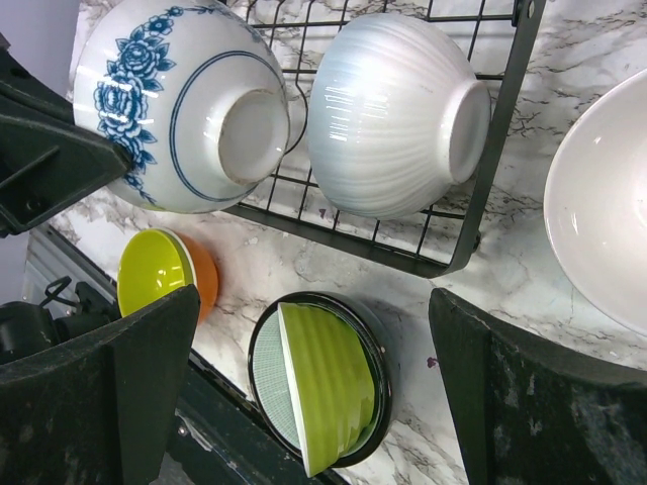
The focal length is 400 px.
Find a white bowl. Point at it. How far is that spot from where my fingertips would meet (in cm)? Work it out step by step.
Where the fingertips would meet: pixel (311, 297), depth ≈ 14.9 cm
White bowl: pixel (180, 83), depth ≈ 16.5 cm
Ahead = object depth - fingertip depth = 16.5 - 14.9 = 1.6 cm
Right of the fingertips ≈ -5.6 cm
Down from the fingertips ≈ -8.7 cm
Straight-line distance = sqrt(ahead^2 + right^2 + down^2) = sqrt(1.6^2 + (-5.6)^2 + (-8.7)^2) = 10.5 cm
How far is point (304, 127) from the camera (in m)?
0.358
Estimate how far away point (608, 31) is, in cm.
23.4
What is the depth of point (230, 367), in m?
0.423
